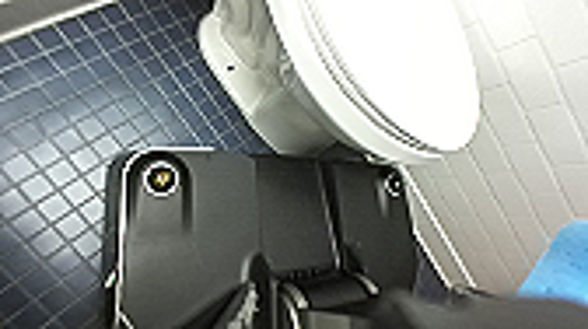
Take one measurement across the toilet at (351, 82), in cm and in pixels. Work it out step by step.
Actual size ≈ 62.6 cm
Endpoints: (222, 82), (474, 82)
Size in the image = 474 - 222 = 252 px
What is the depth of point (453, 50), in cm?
62.2
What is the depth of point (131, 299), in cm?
44.1
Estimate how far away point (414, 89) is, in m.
0.563
